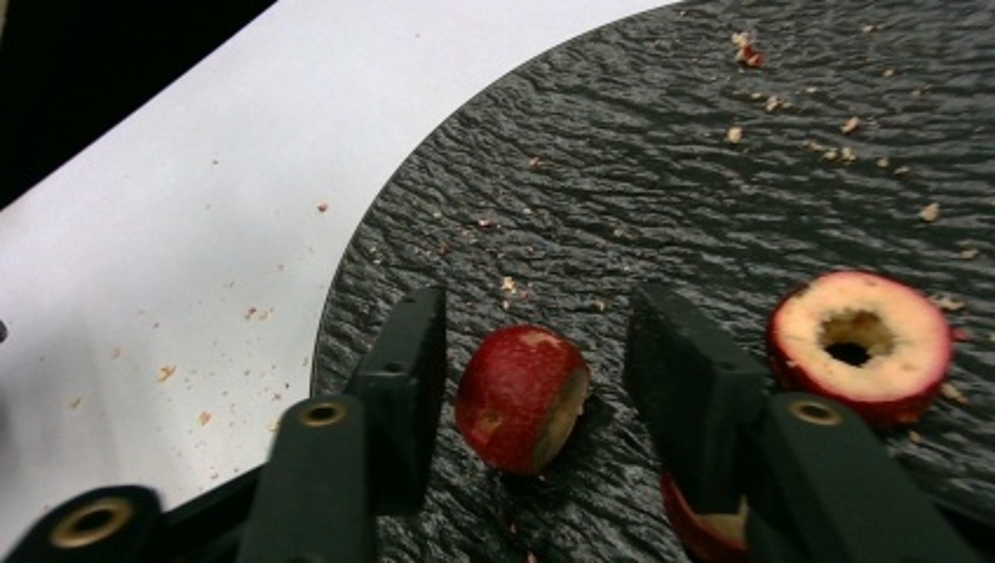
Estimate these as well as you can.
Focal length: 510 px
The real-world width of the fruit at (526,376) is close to 2.3 centimetres.
